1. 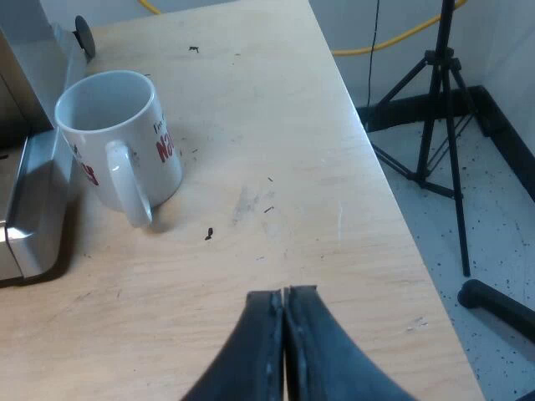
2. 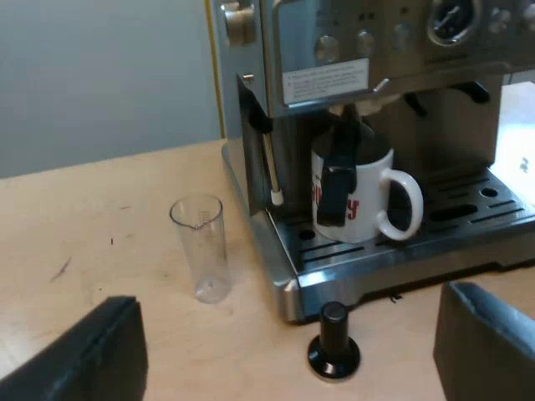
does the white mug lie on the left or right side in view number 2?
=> right
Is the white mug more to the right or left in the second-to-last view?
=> left
